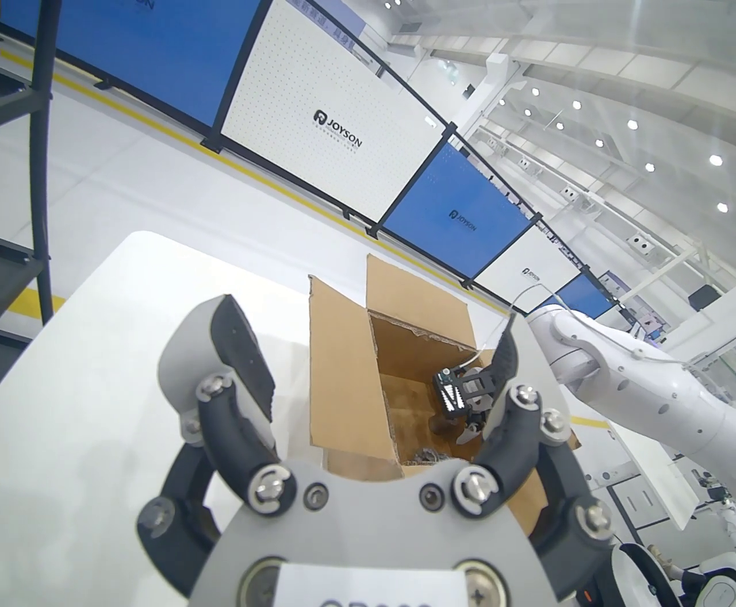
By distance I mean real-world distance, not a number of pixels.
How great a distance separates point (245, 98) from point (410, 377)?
217.6 centimetres

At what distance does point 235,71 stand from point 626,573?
358.4cm

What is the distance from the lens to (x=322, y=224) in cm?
222.2

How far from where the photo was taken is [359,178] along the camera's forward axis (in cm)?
233.8

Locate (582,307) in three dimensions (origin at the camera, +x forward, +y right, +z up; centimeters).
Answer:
(403.5, 312.6, -5.1)

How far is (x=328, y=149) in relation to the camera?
2127mm

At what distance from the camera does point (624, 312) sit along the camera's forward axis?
4.067 meters

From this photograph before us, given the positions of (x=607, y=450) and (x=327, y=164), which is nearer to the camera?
(x=327, y=164)

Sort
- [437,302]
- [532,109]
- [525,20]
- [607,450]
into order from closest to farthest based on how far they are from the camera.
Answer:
[437,302] < [607,450] < [525,20] < [532,109]

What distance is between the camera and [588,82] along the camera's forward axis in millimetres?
4710

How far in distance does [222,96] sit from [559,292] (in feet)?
14.061

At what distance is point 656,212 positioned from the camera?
5291mm

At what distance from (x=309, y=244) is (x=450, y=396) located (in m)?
1.716

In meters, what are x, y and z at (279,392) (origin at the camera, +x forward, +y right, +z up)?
(0.441, -0.154, -0.144)

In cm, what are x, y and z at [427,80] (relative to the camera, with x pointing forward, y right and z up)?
(549.5, 108.4, 464.1)

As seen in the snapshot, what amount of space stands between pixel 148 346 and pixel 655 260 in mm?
7740

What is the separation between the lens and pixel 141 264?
431mm

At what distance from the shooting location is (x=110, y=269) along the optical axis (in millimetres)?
392

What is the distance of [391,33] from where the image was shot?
535.3cm

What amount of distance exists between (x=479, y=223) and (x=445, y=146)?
2.940 feet

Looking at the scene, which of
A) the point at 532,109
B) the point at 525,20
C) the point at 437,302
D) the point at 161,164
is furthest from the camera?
the point at 532,109

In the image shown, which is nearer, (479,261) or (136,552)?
(136,552)

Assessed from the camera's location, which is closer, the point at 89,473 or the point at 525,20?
the point at 89,473
